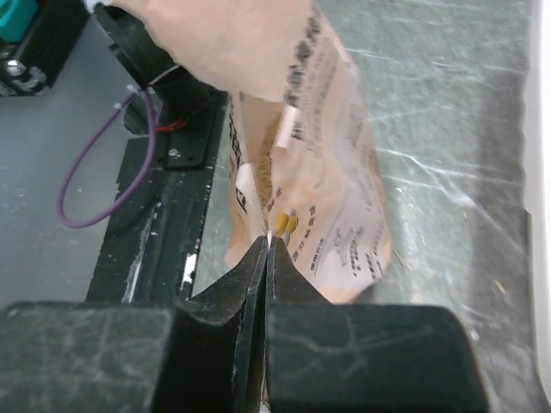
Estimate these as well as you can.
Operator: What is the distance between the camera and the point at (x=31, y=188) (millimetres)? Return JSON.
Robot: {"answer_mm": 442}
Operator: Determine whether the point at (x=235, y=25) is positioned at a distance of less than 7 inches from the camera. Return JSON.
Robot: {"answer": true}
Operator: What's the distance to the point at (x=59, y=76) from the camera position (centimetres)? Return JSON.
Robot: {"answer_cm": 52.8}
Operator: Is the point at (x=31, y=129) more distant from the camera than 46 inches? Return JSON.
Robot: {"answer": false}
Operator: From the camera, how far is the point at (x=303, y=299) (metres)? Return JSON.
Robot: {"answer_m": 0.081}
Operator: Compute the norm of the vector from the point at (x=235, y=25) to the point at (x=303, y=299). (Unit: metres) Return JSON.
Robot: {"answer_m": 0.095}
